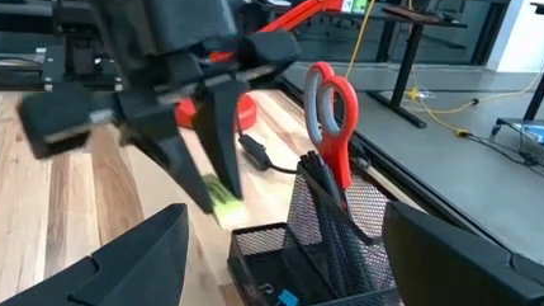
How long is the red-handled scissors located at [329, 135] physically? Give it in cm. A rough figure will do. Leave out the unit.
9
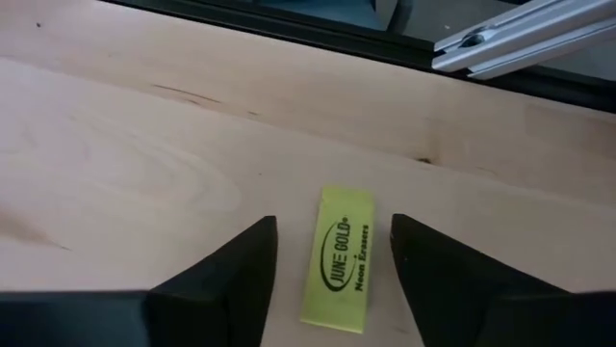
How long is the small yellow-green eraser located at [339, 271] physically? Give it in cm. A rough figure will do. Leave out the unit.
5
